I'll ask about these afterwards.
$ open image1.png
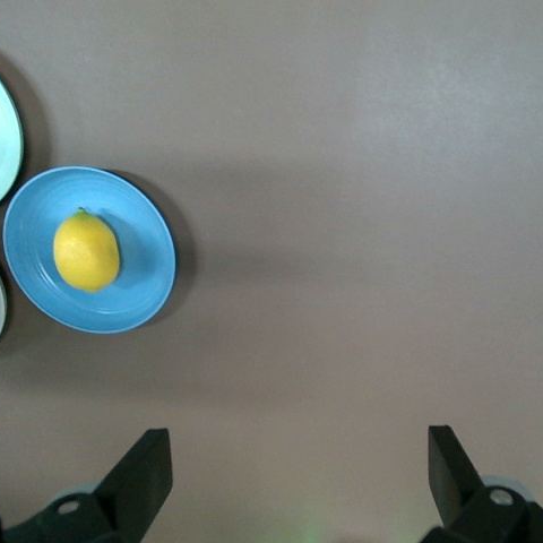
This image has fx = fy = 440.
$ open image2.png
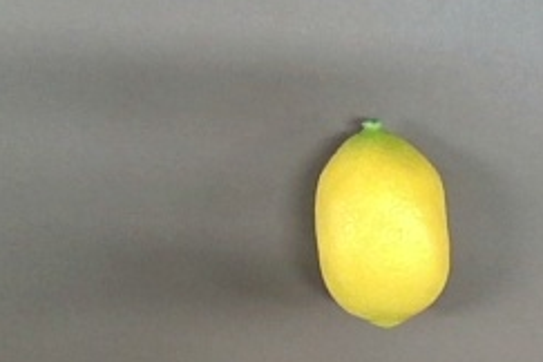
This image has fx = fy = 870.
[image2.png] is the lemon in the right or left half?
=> right
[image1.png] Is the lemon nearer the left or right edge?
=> left
